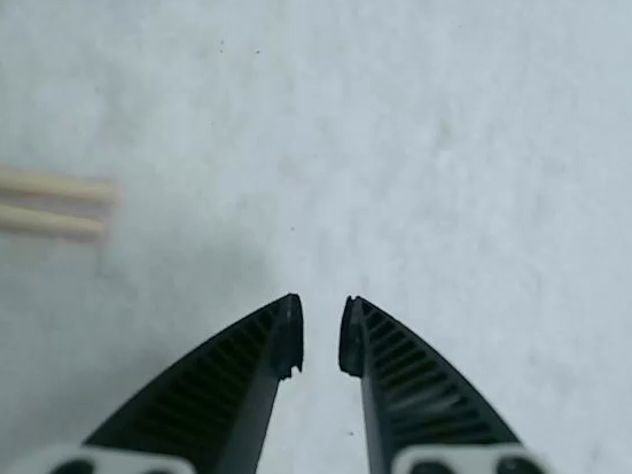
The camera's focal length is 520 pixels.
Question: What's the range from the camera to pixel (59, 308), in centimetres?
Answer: 12.9 cm

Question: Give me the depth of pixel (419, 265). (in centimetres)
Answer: 16.3 cm

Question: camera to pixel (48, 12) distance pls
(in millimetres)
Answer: 141 mm

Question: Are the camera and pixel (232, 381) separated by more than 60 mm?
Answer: Yes

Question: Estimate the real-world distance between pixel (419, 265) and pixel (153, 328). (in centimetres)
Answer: 8.1 cm

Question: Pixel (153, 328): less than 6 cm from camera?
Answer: No

